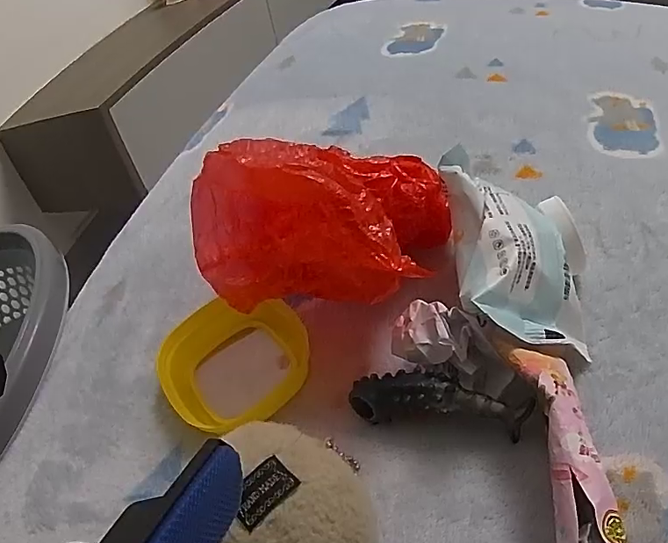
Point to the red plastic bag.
(x=305, y=228)

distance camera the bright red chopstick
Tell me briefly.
I'd need a view that shows the bright red chopstick, and this one doesn't.

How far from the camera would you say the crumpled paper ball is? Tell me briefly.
Estimated at 20.4 cm.

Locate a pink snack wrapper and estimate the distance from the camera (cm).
(x=588, y=516), 14.2 cm

